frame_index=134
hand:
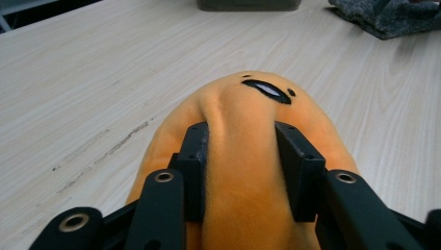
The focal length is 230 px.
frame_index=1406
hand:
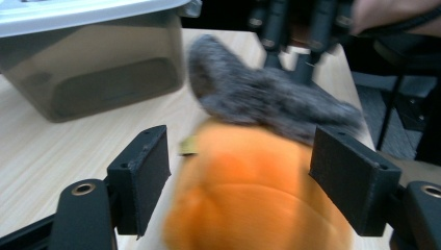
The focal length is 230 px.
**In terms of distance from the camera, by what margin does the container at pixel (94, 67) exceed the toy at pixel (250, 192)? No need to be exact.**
16 cm

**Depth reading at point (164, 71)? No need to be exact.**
31 cm

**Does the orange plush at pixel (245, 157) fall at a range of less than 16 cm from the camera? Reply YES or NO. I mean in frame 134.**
YES

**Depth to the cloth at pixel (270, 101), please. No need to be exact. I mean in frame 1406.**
14 cm

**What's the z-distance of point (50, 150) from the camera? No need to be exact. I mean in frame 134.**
21 cm

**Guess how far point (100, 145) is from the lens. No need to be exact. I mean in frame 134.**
21 cm

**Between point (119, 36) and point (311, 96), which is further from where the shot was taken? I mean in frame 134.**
Point (119, 36)

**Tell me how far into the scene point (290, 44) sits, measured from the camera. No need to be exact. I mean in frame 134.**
34 cm

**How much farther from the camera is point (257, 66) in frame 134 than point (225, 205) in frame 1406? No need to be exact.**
19 cm

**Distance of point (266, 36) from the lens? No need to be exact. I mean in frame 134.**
36 cm

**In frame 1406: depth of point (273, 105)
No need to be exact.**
13 cm

